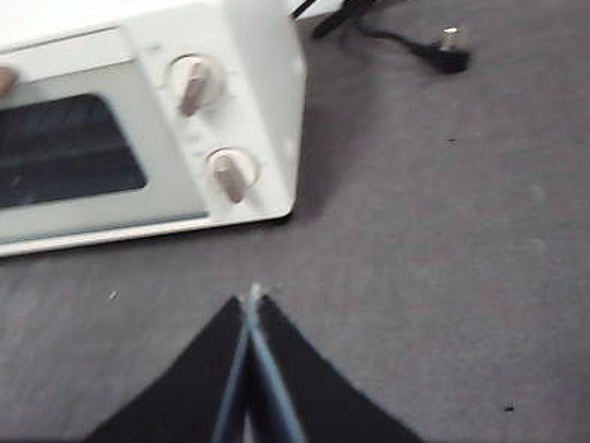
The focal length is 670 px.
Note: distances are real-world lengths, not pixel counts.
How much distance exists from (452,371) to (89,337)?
256 millimetres

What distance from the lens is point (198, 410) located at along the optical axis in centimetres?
8.7

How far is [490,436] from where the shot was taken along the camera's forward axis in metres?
0.375

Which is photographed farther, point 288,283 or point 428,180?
point 428,180

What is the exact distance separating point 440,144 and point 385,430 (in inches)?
19.36

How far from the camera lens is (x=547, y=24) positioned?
0.650 m

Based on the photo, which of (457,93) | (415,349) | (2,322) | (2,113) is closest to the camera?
(415,349)

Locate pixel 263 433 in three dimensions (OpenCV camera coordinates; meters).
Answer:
(-0.005, 0.033, 0.108)

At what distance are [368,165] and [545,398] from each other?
0.238 meters

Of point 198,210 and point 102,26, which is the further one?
point 198,210

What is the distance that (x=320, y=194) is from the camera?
54.9 cm

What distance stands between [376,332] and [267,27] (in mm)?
233

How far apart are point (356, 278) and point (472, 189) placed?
0.115m

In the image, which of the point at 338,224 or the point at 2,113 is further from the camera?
the point at 338,224

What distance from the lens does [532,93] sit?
579 millimetres

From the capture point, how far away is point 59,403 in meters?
0.455

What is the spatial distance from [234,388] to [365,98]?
55.1cm

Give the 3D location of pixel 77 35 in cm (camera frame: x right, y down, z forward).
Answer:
(-13.2, -11.3, 39.9)

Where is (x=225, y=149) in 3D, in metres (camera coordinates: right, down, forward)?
(-0.047, -0.049, 0.456)

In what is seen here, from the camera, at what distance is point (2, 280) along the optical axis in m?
0.563

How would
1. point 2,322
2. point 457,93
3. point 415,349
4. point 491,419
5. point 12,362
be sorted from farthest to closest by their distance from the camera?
point 457,93, point 2,322, point 12,362, point 415,349, point 491,419

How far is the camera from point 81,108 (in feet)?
1.465

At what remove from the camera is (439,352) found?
0.419 m
